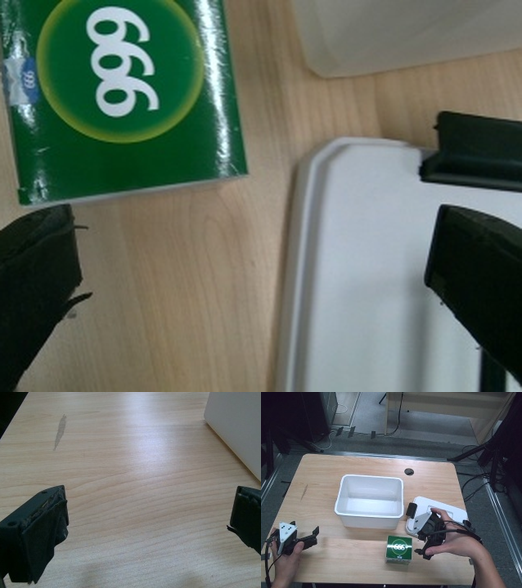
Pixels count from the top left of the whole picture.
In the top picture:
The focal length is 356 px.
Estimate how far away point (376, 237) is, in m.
0.178
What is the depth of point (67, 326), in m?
0.184
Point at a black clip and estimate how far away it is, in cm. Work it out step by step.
Pixel: (490, 150)
Endpoints: (486, 187), (494, 117)
Apparent span = sqrt((494 - 486)^2 + (187 - 117)^2) = 70 px
Actual span ≈ 3.6 cm
Distance = focal length * actual span / apparent span = 356 * 3.6 / 70 = 18.3 cm
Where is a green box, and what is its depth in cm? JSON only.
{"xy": [123, 90], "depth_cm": 11.7}
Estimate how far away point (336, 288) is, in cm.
17.5
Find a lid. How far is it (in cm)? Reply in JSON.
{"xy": [382, 276], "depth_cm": 17.8}
